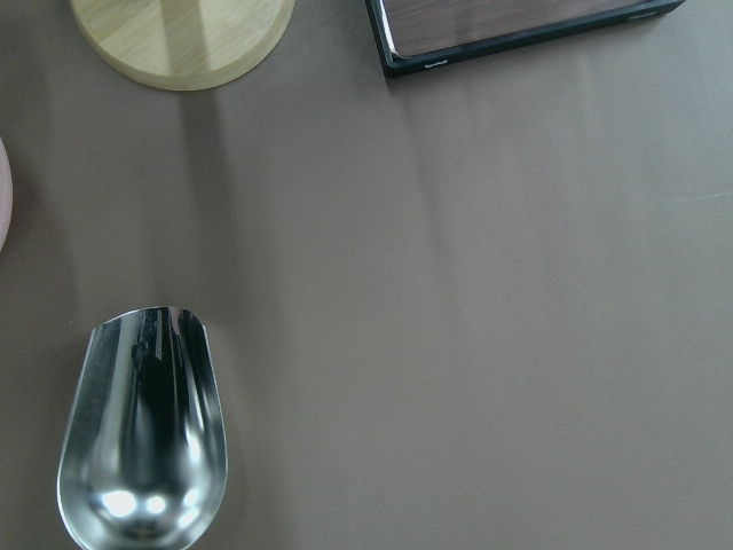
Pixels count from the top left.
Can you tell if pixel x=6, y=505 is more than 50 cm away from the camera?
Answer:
no
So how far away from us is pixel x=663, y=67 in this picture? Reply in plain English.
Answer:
Estimated at 36.9 cm.
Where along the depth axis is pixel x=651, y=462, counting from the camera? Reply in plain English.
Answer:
35.6 cm or so.
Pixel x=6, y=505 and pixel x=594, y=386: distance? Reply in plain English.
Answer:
~39.4 cm
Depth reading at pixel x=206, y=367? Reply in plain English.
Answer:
I'd estimate 33.8 cm.
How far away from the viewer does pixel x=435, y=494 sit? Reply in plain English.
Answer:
Looks like 35.0 cm.
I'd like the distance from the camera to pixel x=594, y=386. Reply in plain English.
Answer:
The camera is 35.7 cm from pixel x=594, y=386.
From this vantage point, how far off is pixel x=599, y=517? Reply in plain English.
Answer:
Maybe 35.3 cm.
